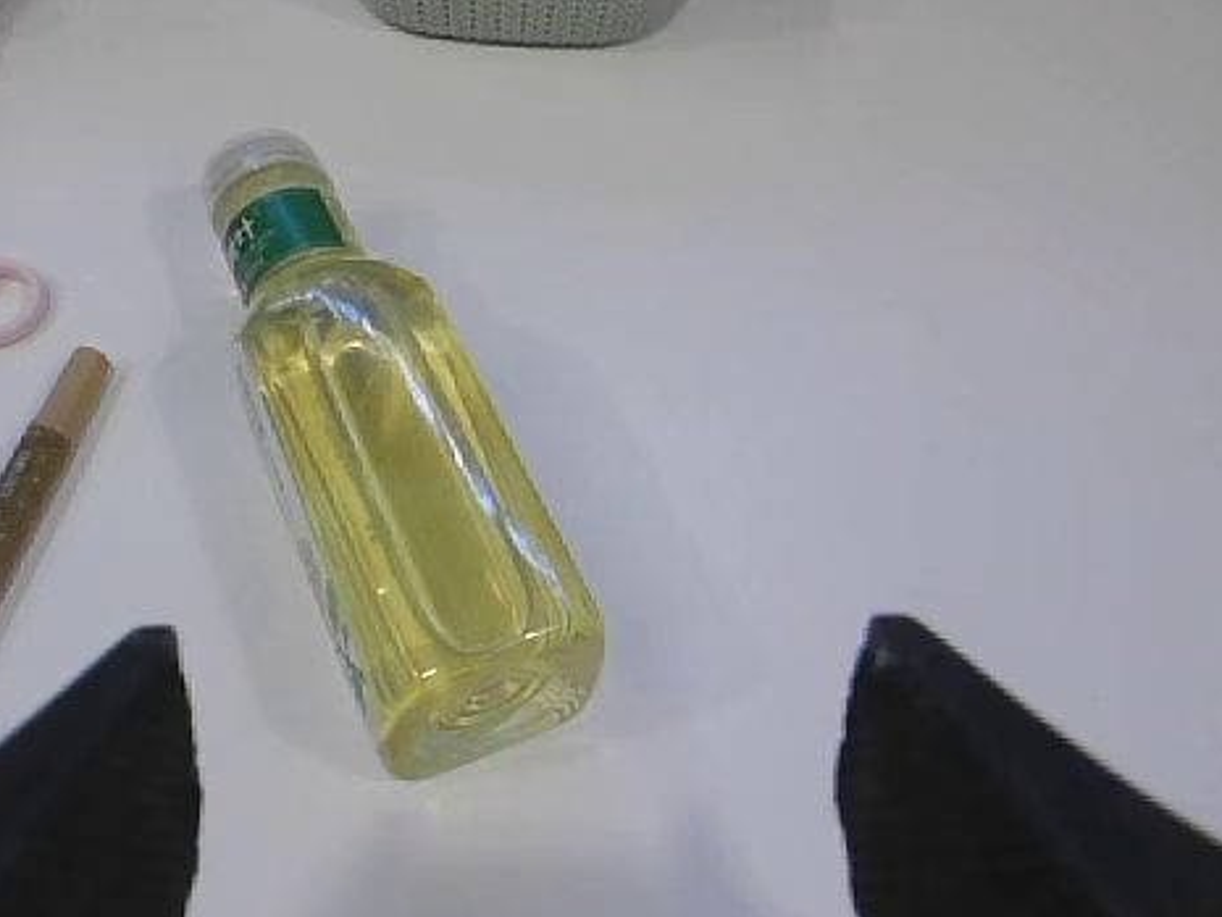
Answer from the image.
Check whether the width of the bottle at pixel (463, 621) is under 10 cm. Yes.
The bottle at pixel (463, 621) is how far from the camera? 12.0 in.
